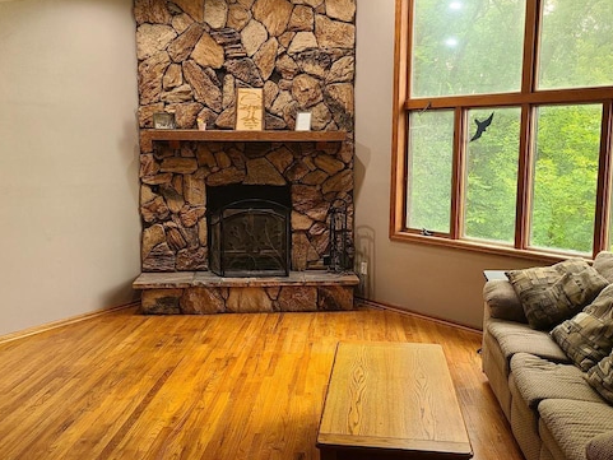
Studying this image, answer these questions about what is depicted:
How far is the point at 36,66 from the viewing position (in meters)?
4.47

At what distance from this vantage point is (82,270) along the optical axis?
4983 mm

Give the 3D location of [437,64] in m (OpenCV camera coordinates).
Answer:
(1.10, -1.38, 4.81)

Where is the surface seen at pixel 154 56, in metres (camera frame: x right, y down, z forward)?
(-1.35, -1.55, 5.23)

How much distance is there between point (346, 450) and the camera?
2036 millimetres

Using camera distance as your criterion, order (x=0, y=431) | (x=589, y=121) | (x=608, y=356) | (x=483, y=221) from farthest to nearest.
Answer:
1. (x=483, y=221)
2. (x=589, y=121)
3. (x=0, y=431)
4. (x=608, y=356)

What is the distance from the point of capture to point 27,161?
4.47 meters

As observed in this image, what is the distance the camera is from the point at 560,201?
4151 millimetres

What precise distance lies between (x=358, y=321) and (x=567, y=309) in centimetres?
207

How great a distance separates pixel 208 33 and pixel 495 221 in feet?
9.85

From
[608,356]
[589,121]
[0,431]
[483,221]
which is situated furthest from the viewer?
[483,221]

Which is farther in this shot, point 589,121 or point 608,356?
point 589,121

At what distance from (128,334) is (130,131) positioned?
1.81m

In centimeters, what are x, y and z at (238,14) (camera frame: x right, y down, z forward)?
(-61, -194, 524)

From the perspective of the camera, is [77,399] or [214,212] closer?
[77,399]

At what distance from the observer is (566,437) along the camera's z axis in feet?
6.90

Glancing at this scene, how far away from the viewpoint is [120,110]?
5.15 metres

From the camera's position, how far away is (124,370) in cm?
389

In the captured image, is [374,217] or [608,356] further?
[374,217]

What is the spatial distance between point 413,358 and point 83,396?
1.97m

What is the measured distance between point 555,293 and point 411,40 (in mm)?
2690

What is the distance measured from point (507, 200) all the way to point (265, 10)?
2.71 metres

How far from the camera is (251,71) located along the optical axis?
529 cm
